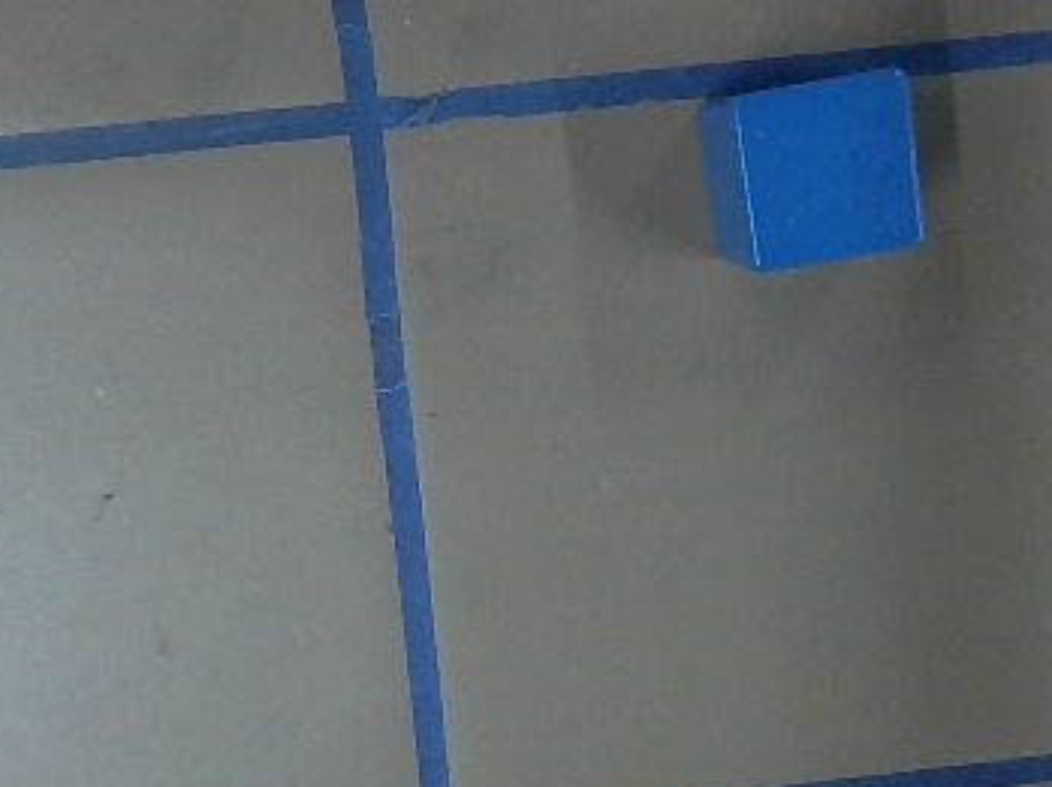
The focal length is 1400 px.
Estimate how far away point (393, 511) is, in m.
0.45
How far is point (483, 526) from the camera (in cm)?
45.4
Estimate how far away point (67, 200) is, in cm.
42.5
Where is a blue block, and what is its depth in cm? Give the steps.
Location: (809, 164)
Endpoints: (801, 86), (828, 262)
Apparent span = √((828 - 801)² + (262 - 86)²) = 178 px
True span ≈ 4.9 cm
Depth = focal length · true span / apparent span = 1400 · 4.9 / 178 = 38.5 cm
